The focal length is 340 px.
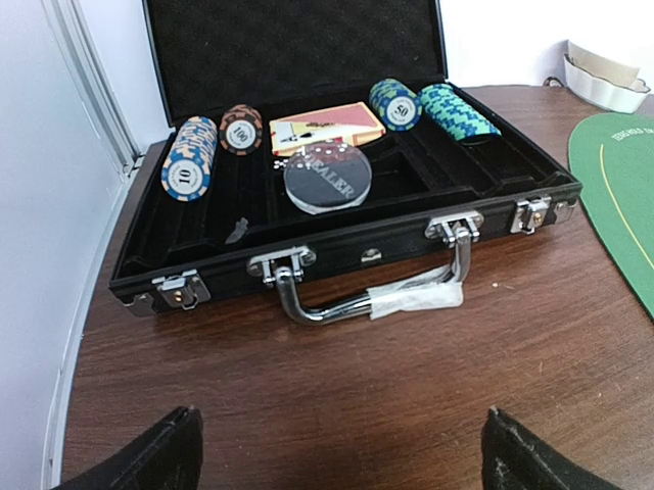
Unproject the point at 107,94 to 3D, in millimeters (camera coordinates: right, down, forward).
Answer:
(-288, -203, 336)

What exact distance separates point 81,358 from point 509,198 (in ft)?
0.948

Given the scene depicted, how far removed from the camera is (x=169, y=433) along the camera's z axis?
77 mm

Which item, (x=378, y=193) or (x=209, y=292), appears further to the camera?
(x=378, y=193)

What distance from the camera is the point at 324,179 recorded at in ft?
0.750

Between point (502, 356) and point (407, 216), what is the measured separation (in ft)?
0.295

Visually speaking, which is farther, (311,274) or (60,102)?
(60,102)

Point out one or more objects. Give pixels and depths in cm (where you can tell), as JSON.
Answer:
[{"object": "clear dealer disc", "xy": [327, 181]}, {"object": "open black case", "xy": [337, 246], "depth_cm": 17.7}]

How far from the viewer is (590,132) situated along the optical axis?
0.991ft

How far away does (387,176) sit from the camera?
243 mm

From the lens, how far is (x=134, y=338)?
19.0 centimetres

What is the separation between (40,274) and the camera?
22.9 cm

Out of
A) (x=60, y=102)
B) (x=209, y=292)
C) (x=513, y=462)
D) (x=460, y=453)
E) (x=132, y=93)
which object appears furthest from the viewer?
(x=132, y=93)

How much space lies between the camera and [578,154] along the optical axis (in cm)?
27.2

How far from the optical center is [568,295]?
17.9 cm

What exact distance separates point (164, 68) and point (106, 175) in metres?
0.171

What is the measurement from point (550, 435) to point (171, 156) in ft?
0.997

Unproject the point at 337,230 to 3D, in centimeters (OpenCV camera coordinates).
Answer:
(0.1, -1.3, 17.2)
